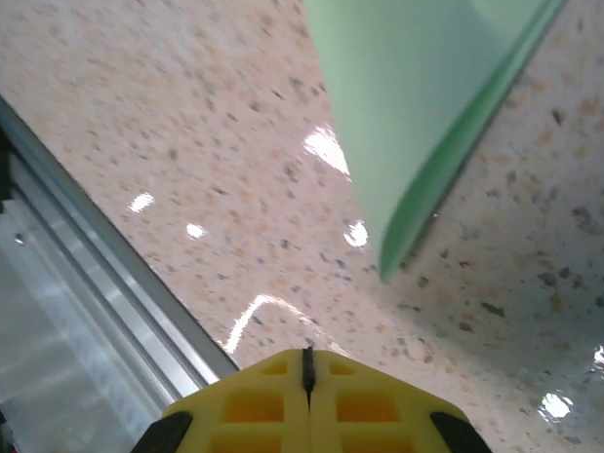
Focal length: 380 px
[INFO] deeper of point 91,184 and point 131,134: Point 91,184.
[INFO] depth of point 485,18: 7.7 cm.
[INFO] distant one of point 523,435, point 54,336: Point 54,336.
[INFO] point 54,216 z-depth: 24.5 cm.
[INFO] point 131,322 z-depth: 21.6 cm.
